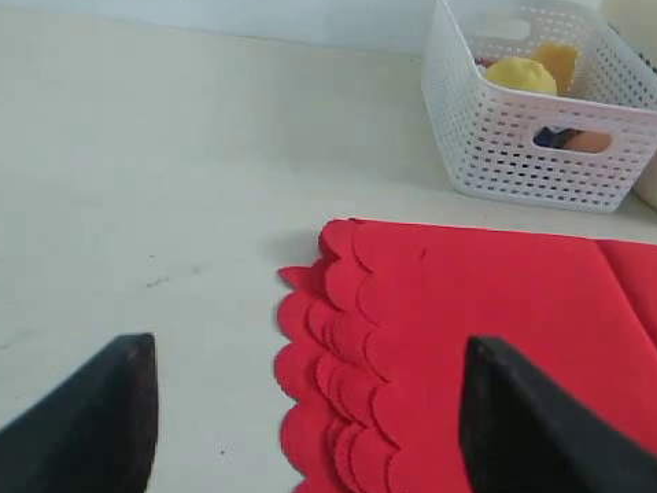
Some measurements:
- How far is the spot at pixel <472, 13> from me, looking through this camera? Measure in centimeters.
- 61 centimeters.
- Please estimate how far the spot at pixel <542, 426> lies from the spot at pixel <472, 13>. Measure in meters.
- 0.58 meters.
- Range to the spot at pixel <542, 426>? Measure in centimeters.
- 9 centimeters.
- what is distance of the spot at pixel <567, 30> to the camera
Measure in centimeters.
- 62 centimeters.
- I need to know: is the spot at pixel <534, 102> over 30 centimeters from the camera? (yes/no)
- Yes.
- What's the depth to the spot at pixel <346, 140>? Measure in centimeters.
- 53 centimeters.
